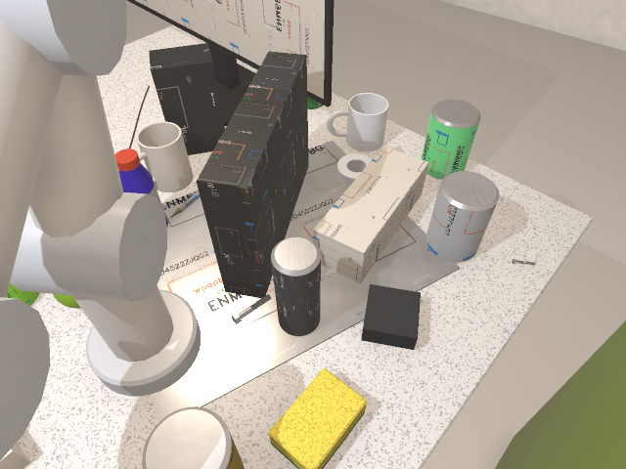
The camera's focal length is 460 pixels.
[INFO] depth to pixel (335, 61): 100.4 inches
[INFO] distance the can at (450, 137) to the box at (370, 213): 7.6 inches
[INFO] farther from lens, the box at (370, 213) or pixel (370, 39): pixel (370, 39)
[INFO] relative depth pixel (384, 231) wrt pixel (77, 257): 9.9 inches
